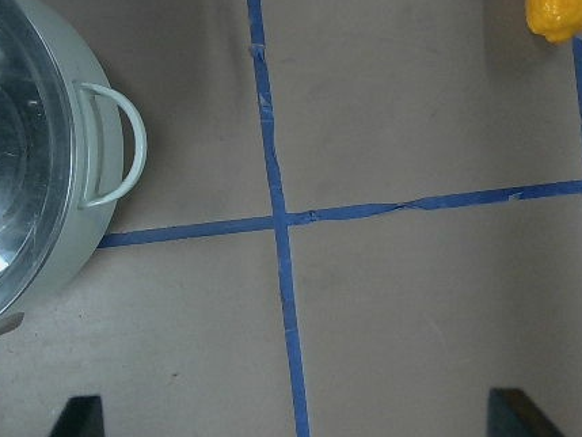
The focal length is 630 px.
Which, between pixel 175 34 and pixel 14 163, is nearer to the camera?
pixel 14 163

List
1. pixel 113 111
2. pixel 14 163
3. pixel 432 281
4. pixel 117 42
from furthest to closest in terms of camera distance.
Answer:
pixel 432 281, pixel 117 42, pixel 14 163, pixel 113 111

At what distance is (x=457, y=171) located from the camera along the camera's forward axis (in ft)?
1.572

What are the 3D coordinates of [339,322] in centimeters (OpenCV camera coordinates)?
(3.7, 7.9, 48.7)

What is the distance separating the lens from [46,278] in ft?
1.199

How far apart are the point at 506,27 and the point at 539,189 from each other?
0.404 feet

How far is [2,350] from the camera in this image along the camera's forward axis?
18.78 inches

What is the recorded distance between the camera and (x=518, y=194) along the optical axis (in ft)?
1.586

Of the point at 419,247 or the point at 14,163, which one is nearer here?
the point at 14,163

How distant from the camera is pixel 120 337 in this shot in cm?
48.1

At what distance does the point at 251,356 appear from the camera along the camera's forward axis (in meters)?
0.487

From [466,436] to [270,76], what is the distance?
312mm

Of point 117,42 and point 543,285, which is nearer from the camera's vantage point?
point 117,42

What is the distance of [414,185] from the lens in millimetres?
479

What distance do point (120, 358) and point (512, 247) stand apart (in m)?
0.310

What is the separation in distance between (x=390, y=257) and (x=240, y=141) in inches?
5.62

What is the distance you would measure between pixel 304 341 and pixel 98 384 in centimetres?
16.2

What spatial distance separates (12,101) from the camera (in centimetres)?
42.4

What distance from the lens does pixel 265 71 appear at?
46.4 centimetres

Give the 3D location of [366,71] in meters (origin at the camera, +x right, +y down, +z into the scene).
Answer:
(0.057, -0.110, 0.468)

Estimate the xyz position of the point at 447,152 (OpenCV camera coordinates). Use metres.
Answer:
(0.117, -0.050, 0.477)

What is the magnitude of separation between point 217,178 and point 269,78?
85 millimetres

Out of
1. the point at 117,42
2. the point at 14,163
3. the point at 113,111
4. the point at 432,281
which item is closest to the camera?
the point at 113,111
